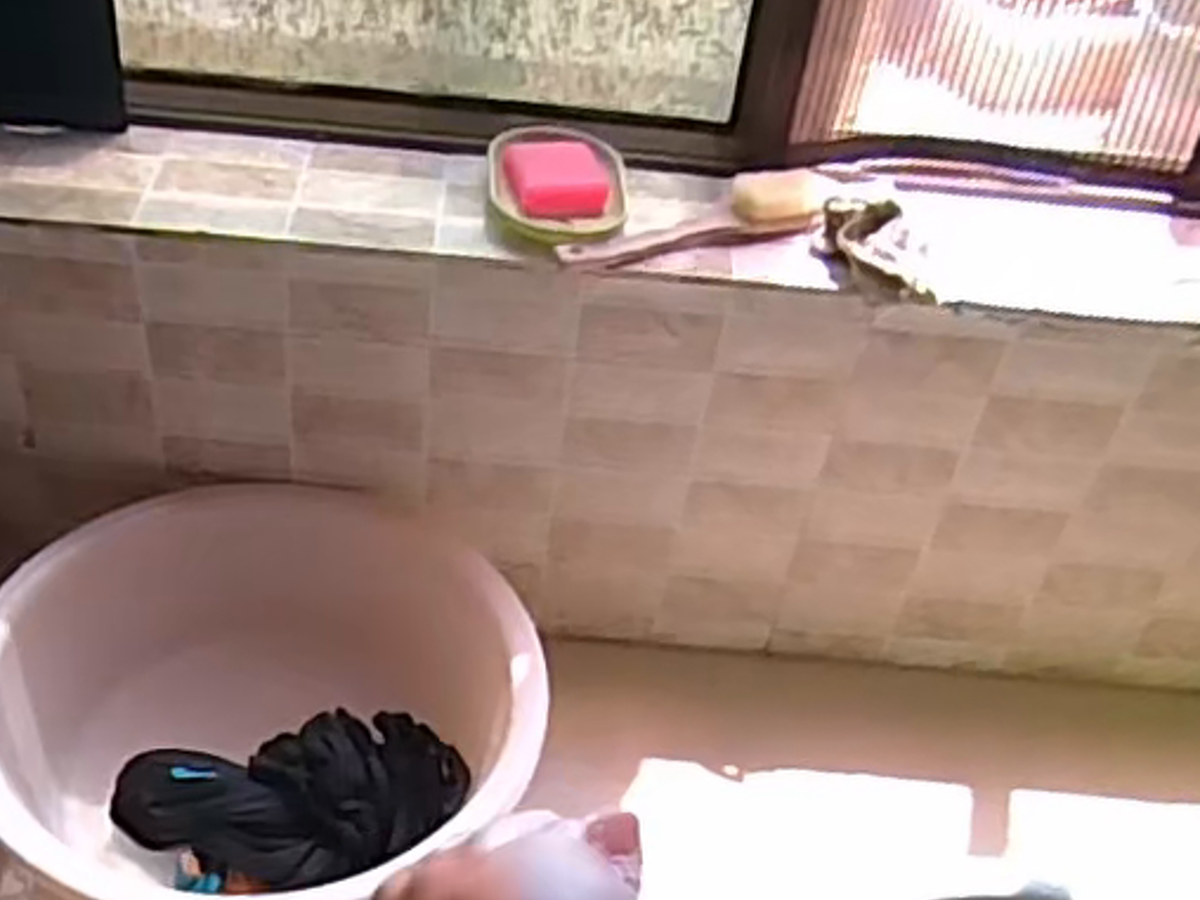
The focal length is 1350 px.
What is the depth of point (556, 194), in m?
0.928
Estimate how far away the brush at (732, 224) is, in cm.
90.8
